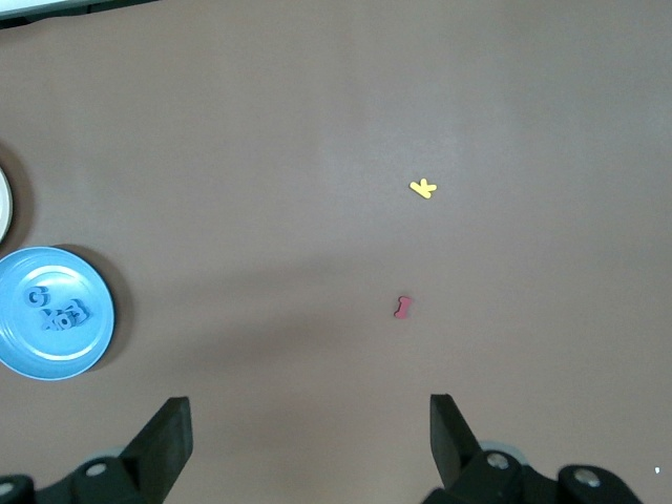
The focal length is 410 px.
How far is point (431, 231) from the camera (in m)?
0.589
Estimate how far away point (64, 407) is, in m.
0.625
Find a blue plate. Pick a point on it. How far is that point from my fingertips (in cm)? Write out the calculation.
Where the fingertips would meet: pixel (311, 401), depth ≈ 16.4 cm
Blue plate: pixel (57, 309), depth ≈ 59.7 cm
Forward = object depth − fingertip depth = 59.7 − 16.4 = 43.3 cm
Right of the fingertips ≈ -40.6 cm
Down from the fingertips ≈ 2.3 cm
Total distance = √(forward² + right² + down²) = √(43.3² + (-40.6)² + 2.3²) = 59.4 cm
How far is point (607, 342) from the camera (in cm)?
60.1
